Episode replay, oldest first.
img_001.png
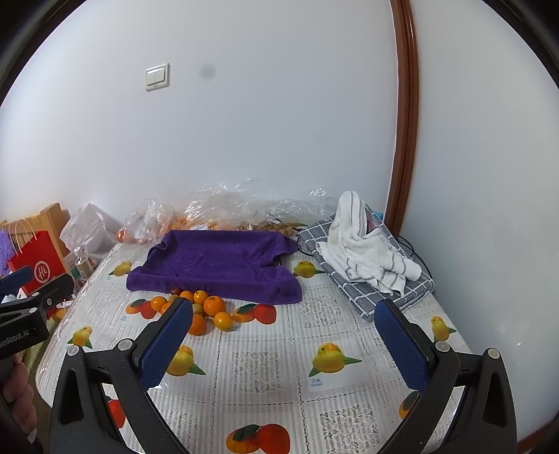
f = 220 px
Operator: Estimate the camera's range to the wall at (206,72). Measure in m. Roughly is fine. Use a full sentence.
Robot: As far as I can tell, the wall at (206,72) is 0.47 m from the camera.
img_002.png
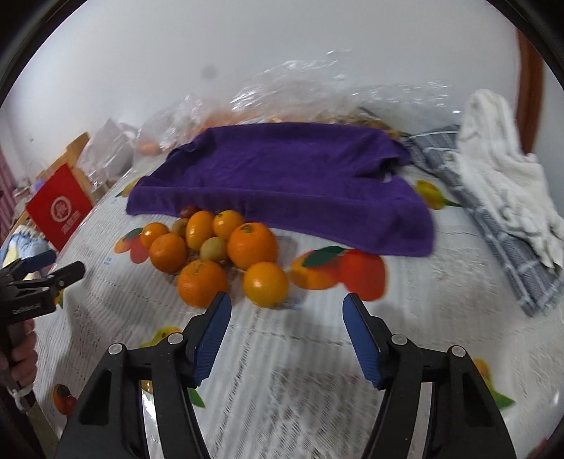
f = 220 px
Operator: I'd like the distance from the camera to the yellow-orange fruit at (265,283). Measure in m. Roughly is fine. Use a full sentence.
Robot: The estimated depth of the yellow-orange fruit at (265,283) from the camera is 0.15 m.
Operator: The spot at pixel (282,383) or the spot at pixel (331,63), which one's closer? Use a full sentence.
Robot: Looking at the spot at pixel (331,63) and the spot at pixel (282,383), the camera sits closer to the spot at pixel (282,383).
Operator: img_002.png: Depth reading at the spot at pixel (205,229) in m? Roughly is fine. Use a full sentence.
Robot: Measured from the camera, the spot at pixel (205,229) is 0.20 m away.
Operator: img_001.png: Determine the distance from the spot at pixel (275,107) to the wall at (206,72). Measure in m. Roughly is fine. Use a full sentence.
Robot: Measured point to point, the spot at pixel (275,107) and the wall at (206,72) are 0.25 m apart.
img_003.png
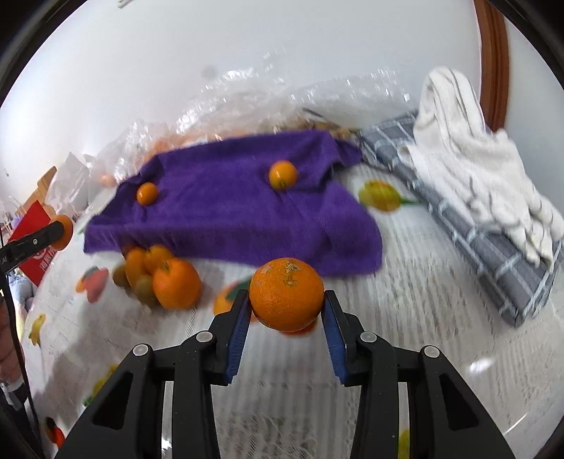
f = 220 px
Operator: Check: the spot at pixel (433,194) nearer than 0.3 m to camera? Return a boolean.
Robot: True
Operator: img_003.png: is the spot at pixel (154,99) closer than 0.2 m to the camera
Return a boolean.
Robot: False
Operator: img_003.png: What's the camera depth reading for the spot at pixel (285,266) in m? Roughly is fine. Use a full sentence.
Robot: The camera depth at the spot at pixel (285,266) is 0.11 m.
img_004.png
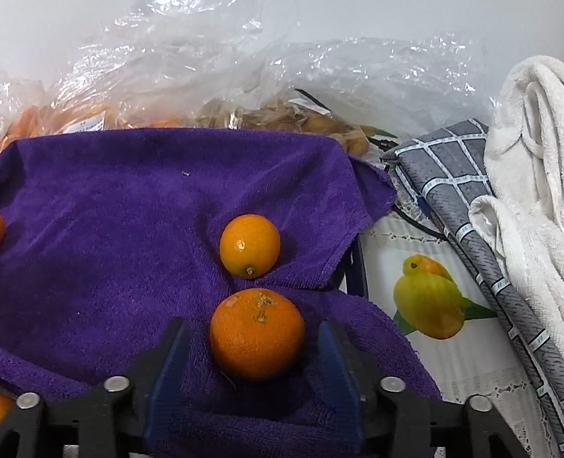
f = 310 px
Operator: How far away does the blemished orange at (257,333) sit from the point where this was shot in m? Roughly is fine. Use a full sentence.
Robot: Relative to the camera, the blemished orange at (257,333) sits at a depth of 0.12 m.
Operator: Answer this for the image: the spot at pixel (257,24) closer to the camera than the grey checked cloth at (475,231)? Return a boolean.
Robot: False
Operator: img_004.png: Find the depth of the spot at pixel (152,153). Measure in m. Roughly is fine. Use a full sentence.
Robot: The distance between the camera and the spot at pixel (152,153) comes out to 0.24 m.
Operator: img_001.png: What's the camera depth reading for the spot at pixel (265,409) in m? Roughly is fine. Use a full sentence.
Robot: The depth of the spot at pixel (265,409) is 0.23 m.
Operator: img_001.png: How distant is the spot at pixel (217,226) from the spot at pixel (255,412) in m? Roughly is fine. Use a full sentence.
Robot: The direct distance between the spot at pixel (255,412) and the spot at pixel (217,226) works out to 0.49 m.
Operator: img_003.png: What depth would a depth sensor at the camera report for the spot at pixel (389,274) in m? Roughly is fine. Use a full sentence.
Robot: The distance from the camera to the spot at pixel (389,274) is 0.16 m.
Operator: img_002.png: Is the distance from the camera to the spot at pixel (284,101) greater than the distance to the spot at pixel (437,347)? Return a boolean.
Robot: True
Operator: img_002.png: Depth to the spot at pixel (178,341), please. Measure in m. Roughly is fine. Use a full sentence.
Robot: In camera coordinates, the spot at pixel (178,341) has a depth of 0.07 m.
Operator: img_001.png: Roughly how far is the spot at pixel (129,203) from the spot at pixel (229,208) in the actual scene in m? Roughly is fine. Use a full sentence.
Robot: The spot at pixel (229,208) lies at a distance from the spot at pixel (129,203) of about 0.42 m.
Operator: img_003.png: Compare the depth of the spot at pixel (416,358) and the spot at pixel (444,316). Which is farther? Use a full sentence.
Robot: Of the spot at pixel (416,358) and the spot at pixel (444,316), the more remote from the camera is the spot at pixel (444,316).
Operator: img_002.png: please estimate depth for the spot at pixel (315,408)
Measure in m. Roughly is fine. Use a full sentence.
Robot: Measured from the camera, the spot at pixel (315,408) is 0.11 m away.
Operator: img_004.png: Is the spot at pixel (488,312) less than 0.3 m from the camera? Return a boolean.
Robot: True
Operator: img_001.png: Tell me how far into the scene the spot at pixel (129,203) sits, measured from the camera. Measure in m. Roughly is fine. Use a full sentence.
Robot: The spot at pixel (129,203) is at a depth of 0.65 m.
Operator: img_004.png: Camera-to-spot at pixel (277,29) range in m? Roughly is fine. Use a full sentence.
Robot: The depth of the spot at pixel (277,29) is 0.23 m.
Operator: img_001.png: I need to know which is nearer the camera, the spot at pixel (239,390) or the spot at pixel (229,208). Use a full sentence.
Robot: Looking at the spot at pixel (239,390) and the spot at pixel (229,208), what sits nearer the lens is the spot at pixel (239,390).
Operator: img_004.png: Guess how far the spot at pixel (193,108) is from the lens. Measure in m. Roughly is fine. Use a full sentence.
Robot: Along the camera's viewing axis, the spot at pixel (193,108) is 0.24 m out.
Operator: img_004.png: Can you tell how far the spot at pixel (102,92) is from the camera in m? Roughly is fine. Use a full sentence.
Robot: The spot at pixel (102,92) lies at roughly 0.25 m from the camera.
